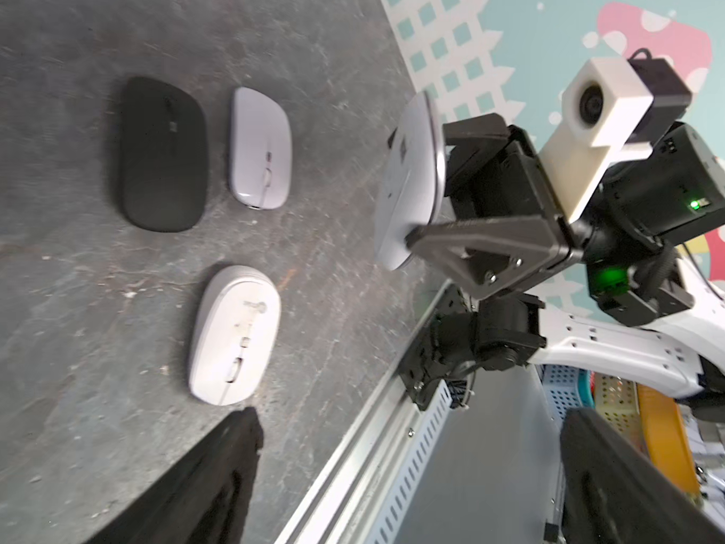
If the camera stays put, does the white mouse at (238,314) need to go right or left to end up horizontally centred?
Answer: Right
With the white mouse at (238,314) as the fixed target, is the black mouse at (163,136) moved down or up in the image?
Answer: Down
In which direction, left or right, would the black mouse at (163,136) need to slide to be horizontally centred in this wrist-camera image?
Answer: Right
